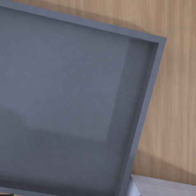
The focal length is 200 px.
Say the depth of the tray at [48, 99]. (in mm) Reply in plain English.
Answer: Roughly 165 millimetres.
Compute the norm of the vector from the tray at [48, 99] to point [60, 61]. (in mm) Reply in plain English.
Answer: My estimate is 33 millimetres.
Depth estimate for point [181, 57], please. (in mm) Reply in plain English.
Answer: Around 175 millimetres.
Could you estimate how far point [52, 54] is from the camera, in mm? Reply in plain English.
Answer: Roughly 159 millimetres from the viewpoint.
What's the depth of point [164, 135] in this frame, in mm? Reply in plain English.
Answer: Looks like 186 millimetres.
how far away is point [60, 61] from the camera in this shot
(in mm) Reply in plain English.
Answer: Roughly 160 millimetres from the viewpoint.
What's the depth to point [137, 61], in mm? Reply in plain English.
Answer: The camera is 168 millimetres from point [137, 61].
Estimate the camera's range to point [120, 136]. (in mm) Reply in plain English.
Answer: 178 millimetres, roughly.
